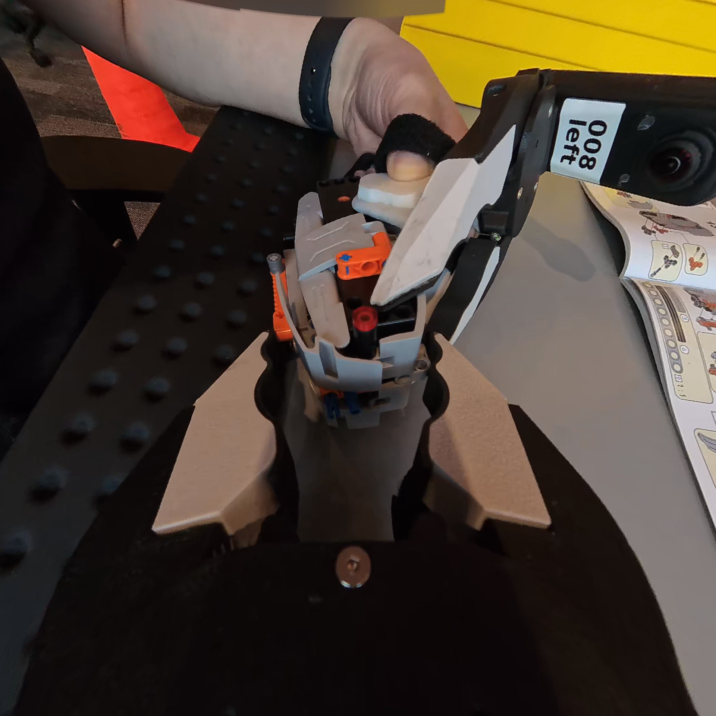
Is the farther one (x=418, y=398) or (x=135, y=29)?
(x=135, y=29)

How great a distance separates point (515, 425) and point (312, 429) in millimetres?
101

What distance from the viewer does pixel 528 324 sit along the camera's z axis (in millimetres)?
202

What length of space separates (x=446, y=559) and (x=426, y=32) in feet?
1.337

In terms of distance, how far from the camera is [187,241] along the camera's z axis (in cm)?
17.8

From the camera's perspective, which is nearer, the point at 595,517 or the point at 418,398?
the point at 595,517

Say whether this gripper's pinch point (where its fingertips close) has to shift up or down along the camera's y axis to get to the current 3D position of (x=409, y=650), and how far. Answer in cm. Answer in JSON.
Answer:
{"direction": "down", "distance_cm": 5.4}

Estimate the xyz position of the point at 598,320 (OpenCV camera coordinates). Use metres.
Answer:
(0.168, -0.026, 0.209)

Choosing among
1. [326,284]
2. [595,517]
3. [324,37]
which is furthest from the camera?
[324,37]

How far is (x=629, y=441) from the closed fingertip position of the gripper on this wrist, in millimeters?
169

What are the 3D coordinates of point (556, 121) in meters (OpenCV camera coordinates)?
(0.109, -0.130, 0.165)

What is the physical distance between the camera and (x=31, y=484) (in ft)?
0.380

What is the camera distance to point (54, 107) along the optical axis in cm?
136.9

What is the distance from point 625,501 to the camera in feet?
0.512

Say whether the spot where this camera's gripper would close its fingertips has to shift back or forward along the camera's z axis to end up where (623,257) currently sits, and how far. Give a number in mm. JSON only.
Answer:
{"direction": "forward", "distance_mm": 88}

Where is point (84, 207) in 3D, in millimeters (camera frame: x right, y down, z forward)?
(-329, -181, 362)

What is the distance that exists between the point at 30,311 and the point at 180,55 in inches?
8.50

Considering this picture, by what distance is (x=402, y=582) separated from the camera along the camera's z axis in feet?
0.158

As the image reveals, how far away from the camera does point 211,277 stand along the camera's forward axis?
0.168 m

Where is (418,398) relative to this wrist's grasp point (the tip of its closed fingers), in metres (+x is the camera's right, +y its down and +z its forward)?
(0.036, 0.036, 0.017)

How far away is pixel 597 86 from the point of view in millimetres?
146

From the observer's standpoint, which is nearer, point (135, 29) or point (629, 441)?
point (629, 441)

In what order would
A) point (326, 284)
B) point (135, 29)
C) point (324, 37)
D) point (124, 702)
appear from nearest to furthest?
point (124, 702), point (326, 284), point (324, 37), point (135, 29)

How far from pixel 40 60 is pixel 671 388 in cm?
265.6

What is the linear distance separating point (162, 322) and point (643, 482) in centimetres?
26.7

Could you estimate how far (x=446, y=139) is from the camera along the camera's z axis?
0.127 m
